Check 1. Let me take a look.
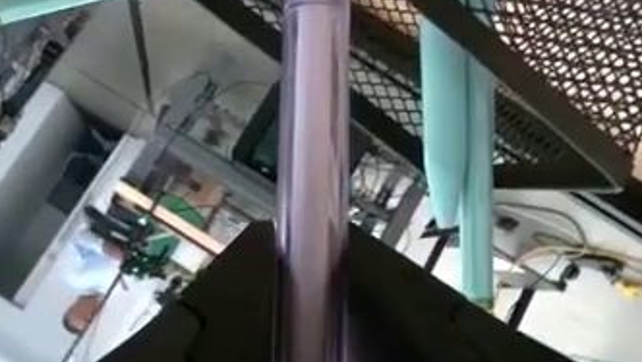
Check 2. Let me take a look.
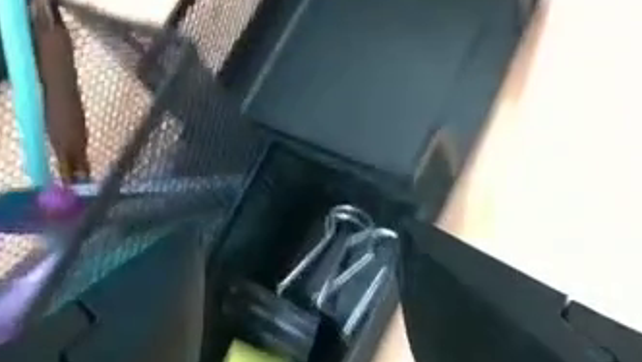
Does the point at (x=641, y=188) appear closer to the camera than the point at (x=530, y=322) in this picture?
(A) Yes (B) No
B
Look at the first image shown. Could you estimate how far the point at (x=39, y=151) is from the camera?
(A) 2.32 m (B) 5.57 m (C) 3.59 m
C
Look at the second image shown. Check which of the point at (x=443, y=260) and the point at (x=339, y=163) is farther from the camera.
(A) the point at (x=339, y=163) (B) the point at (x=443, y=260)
A
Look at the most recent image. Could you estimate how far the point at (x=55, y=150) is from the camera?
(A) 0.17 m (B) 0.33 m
A
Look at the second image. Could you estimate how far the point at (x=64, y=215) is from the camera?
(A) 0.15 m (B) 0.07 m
A
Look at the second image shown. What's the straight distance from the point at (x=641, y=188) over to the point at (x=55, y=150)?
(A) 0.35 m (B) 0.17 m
B
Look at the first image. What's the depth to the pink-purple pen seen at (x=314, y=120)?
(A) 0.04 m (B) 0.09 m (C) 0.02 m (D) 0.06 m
B
